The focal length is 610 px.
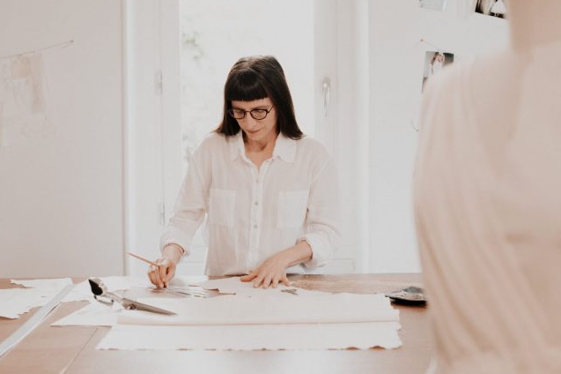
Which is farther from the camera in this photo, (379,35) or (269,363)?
(379,35)

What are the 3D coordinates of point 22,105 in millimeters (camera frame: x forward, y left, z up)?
(2924, 1250, 395)

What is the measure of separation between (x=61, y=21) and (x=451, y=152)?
2.60m

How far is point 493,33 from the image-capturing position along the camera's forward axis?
3.02 meters

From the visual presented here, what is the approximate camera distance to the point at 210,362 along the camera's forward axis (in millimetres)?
1191

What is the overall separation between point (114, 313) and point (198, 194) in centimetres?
82

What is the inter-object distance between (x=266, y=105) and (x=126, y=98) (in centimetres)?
106

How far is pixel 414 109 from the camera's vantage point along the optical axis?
119 inches

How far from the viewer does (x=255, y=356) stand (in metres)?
1.22

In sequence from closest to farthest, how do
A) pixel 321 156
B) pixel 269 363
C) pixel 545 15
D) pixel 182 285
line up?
pixel 545 15 → pixel 269 363 → pixel 182 285 → pixel 321 156

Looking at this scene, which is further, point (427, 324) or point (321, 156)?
point (321, 156)

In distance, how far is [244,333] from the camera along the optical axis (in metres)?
1.35

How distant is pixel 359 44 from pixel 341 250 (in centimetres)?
104

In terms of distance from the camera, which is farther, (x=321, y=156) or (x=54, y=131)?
(x=54, y=131)

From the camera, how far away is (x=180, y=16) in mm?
3120

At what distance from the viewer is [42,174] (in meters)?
2.94

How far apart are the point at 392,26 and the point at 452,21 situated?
0.30 m

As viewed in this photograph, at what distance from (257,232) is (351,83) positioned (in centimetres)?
123

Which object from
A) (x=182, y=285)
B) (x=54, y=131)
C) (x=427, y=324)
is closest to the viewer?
(x=427, y=324)

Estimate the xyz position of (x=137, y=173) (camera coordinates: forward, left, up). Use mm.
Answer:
(3078, 722, 69)

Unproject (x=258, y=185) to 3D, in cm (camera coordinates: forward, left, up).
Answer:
(226, 8, 0)

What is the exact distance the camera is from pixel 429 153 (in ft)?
2.60

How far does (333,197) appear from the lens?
2.26 meters
